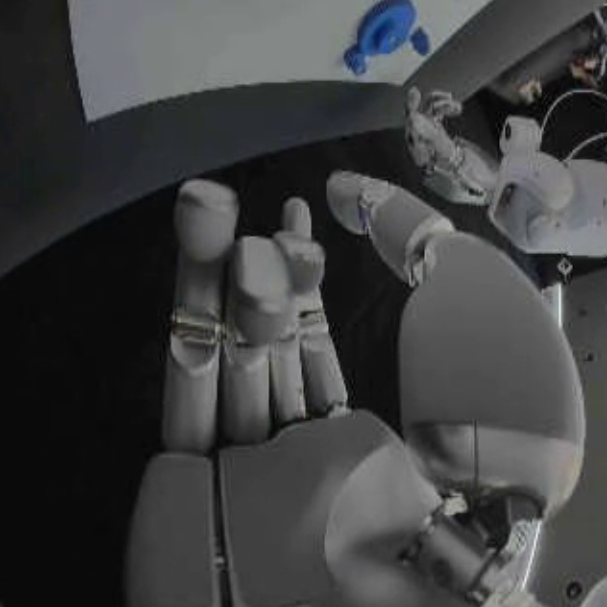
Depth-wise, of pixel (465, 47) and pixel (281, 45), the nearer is pixel (281, 45).
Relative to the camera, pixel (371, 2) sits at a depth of 5.9 inches.
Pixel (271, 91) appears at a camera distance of 8.9 inches.
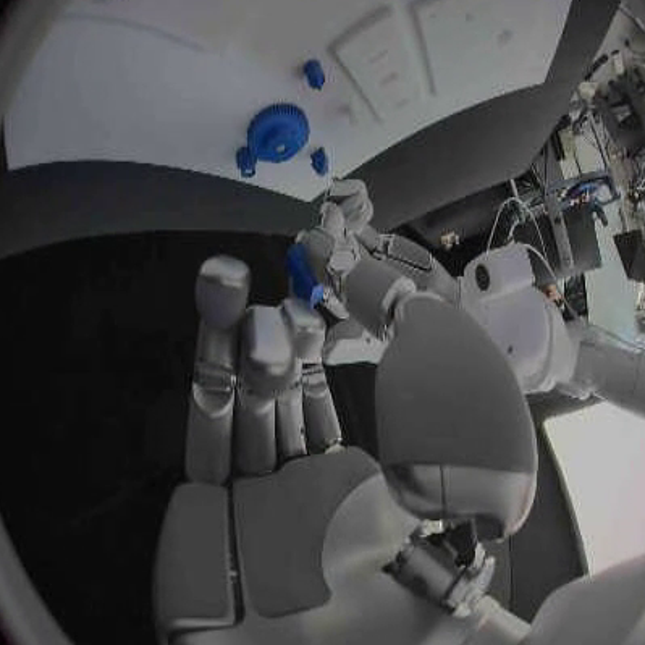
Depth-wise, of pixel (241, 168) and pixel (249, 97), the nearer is pixel (249, 97).
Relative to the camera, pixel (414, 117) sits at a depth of 8.1 inches.
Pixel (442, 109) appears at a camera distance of 7.5 inches.
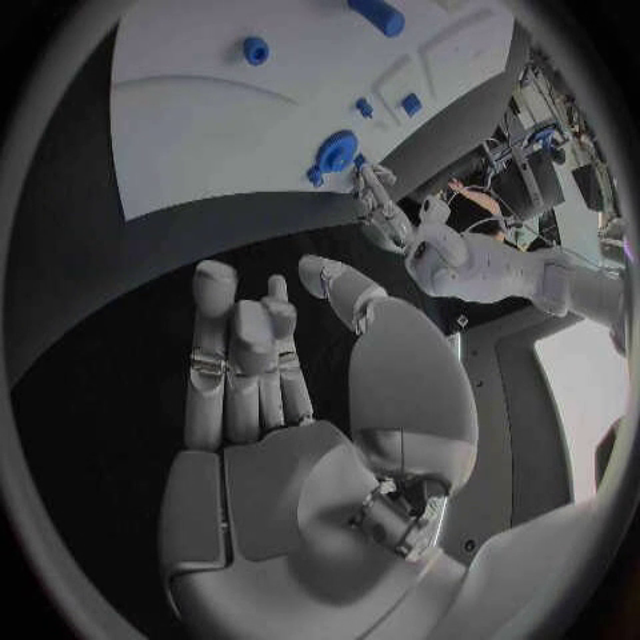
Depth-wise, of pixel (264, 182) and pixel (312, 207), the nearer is pixel (264, 182).
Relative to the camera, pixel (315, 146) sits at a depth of 7.3 inches.
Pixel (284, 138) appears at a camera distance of 6.0 inches.
